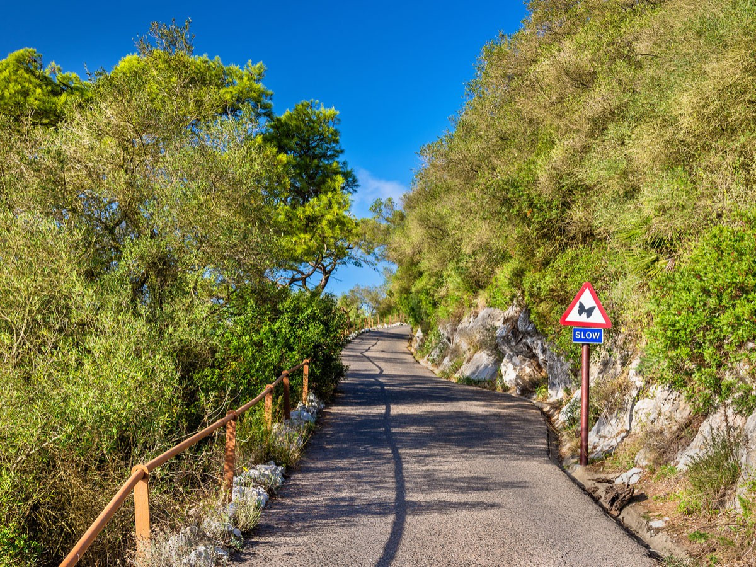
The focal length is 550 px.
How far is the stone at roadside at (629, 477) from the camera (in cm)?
707.6
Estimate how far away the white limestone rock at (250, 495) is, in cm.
584.6
